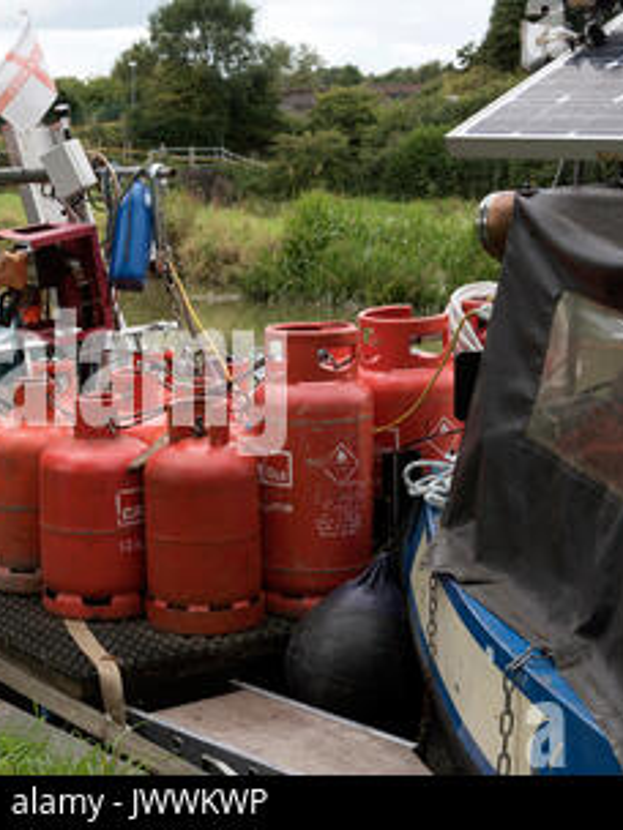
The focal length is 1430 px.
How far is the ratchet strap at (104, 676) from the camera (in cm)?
523.4
